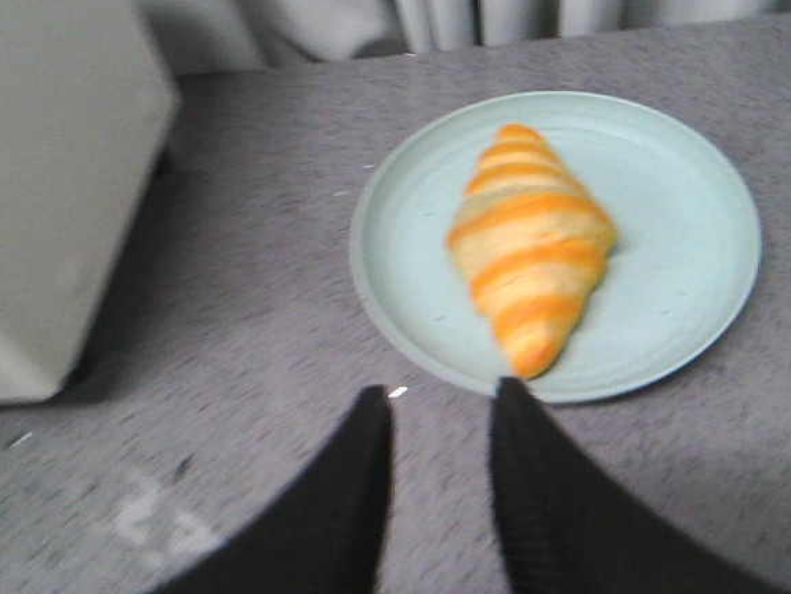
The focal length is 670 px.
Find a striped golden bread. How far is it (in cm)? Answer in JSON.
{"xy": [530, 238], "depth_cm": 31.4}
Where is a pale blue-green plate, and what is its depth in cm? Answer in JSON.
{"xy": [684, 263], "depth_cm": 34.4}
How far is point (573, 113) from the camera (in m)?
0.407
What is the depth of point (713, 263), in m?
0.336
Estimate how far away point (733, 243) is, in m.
0.333
